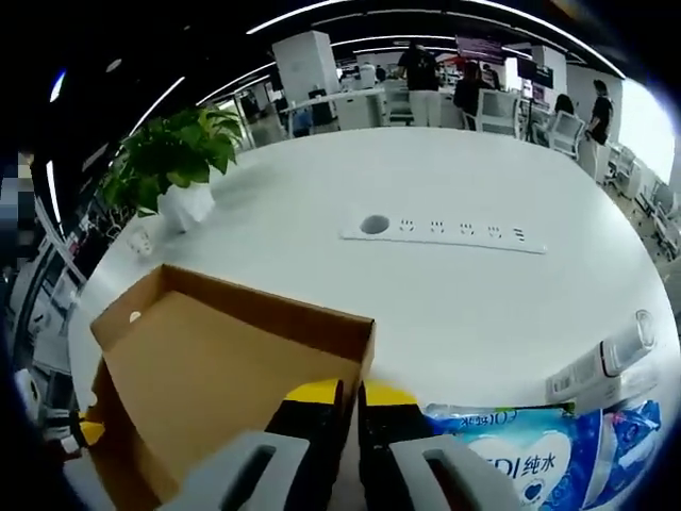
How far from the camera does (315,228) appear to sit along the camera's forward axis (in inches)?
13.12

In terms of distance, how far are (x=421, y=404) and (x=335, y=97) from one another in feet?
10.772

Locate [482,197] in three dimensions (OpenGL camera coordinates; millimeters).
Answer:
(224, 130, -318)

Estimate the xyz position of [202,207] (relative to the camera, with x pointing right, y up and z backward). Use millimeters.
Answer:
(-366, 168, -457)

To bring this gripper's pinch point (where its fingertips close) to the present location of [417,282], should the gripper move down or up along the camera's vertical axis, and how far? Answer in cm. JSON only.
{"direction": "up", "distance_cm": 4.6}

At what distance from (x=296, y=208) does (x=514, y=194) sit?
1.331 ft

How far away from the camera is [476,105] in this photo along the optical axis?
57.65 inches

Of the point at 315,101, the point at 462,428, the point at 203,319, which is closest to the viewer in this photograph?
the point at 462,428

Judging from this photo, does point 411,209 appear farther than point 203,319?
Yes

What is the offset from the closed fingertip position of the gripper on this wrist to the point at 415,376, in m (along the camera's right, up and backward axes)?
(0.045, -0.032, -0.046)

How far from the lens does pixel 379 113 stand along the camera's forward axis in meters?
2.463

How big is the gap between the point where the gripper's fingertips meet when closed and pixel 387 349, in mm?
73

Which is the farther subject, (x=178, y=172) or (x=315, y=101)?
(x=315, y=101)

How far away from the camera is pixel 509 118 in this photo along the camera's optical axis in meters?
1.416

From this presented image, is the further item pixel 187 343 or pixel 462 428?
pixel 187 343

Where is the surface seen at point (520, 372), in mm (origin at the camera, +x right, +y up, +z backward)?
(156, -89, -148)

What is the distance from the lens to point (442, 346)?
18.6cm

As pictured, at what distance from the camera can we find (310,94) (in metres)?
3.670

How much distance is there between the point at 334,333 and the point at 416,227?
0.206 metres

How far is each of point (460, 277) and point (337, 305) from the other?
13.9cm

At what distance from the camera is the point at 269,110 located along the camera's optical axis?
13.973 ft

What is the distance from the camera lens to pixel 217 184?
63.8 cm

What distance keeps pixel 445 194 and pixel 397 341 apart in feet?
0.875

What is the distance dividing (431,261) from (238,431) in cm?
25.1

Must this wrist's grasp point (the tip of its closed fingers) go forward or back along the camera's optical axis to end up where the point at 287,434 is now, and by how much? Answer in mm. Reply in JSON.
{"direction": "back", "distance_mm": 69}

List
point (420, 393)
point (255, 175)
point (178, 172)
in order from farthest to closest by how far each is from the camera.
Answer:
point (255, 175), point (178, 172), point (420, 393)

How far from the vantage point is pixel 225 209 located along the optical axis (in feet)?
1.533
